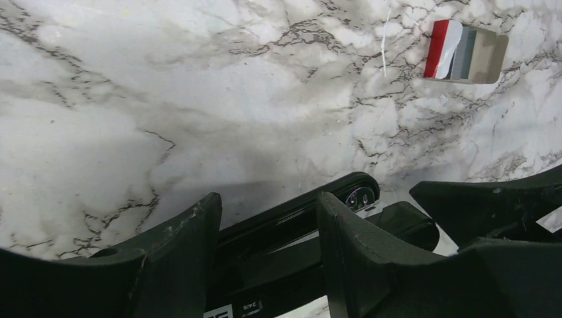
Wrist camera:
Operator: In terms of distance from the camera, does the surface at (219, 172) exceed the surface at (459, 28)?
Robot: no
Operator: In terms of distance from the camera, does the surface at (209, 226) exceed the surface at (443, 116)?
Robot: no
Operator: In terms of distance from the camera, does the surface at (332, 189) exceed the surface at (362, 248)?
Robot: yes
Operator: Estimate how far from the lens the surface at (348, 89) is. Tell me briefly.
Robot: The depth at the surface at (348, 89) is 17.6cm.
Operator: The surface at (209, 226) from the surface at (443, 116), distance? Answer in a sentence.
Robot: The distance from the surface at (209, 226) to the surface at (443, 116) is 20.9cm.
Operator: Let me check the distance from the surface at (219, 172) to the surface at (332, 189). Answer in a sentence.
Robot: The distance separating the surface at (219, 172) and the surface at (332, 189) is roughly 7.4cm.
